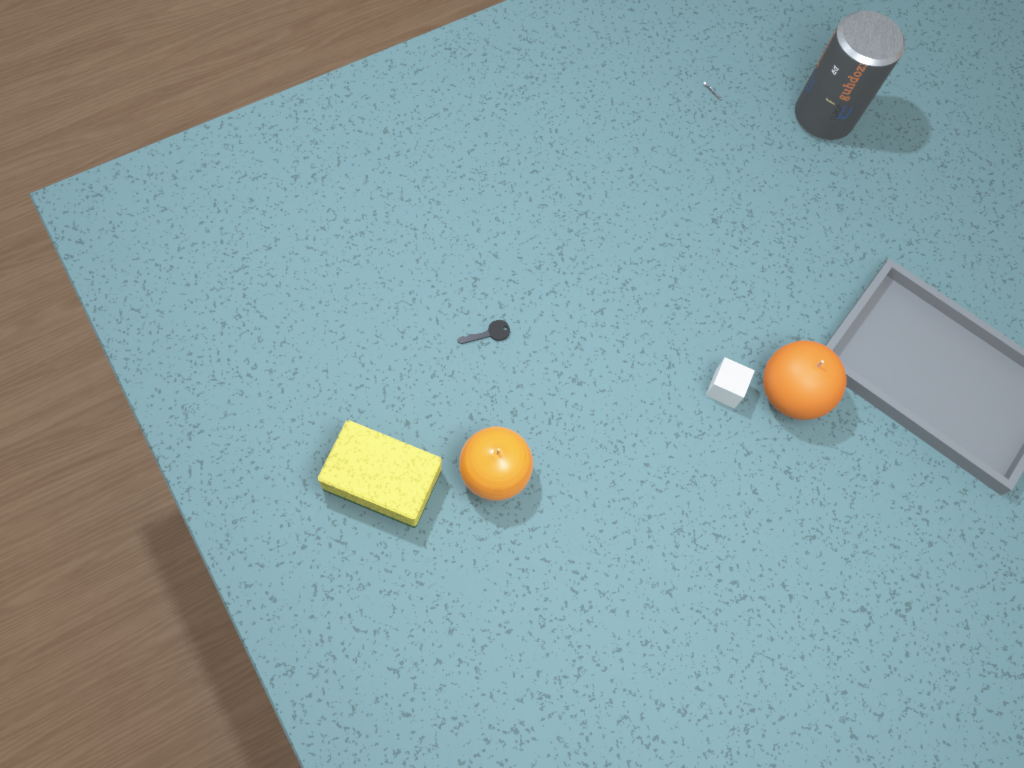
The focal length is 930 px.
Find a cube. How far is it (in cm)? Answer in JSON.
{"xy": [730, 383], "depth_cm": 83.7}
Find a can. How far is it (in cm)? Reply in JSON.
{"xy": [849, 74], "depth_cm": 88.8}
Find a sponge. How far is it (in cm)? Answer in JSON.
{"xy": [380, 473], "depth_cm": 77.7}
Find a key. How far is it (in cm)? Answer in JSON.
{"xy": [491, 332], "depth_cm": 86.7}
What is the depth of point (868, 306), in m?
0.91
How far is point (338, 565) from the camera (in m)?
0.78
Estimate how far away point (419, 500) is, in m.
0.77
